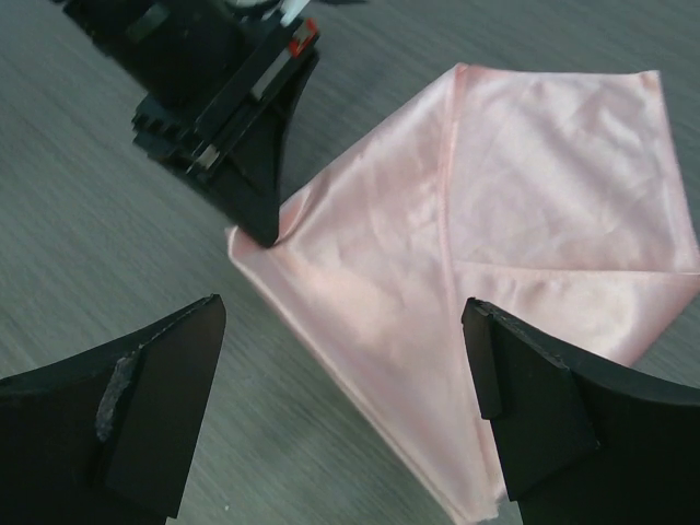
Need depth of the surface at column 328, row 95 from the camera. Somewhere near 33.2 centimeters.
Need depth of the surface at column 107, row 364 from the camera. Somewhere near 8.6 centimeters.
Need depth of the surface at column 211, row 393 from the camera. Somewhere near 26.3 centimeters.
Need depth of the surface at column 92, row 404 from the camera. Somewhere near 7.6 centimeters.
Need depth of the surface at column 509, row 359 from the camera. Somewhere near 11.5 centimeters.
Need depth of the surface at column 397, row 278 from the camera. Somewhere near 28.3 centimeters.
